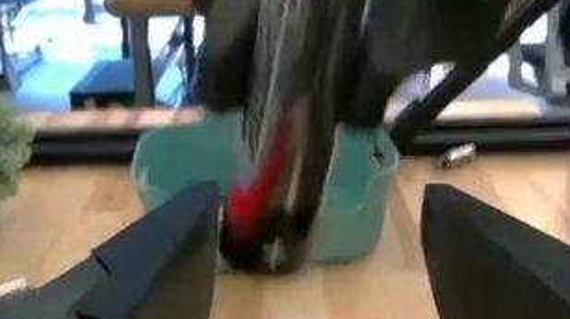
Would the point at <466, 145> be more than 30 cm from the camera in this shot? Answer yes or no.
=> yes
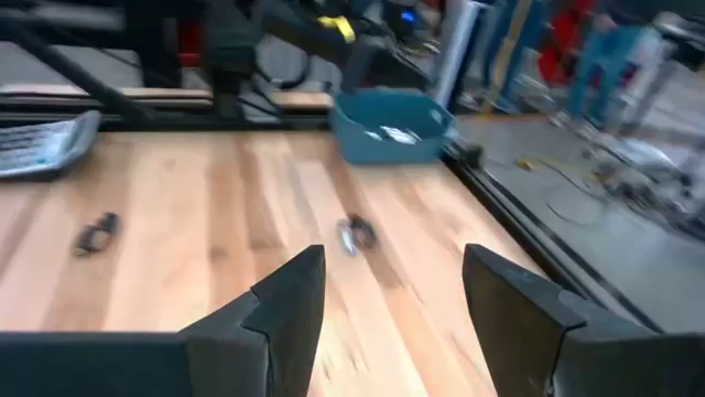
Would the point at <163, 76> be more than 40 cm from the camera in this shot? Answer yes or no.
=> yes
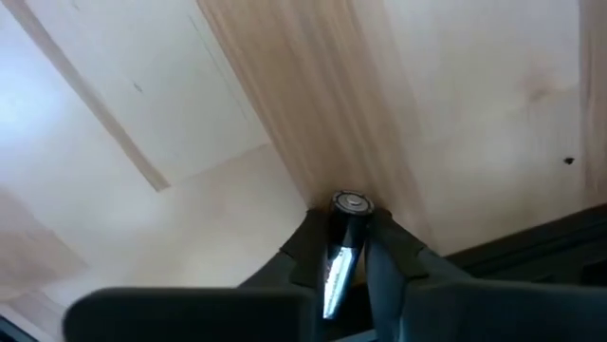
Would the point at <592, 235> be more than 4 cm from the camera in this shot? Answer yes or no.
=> yes
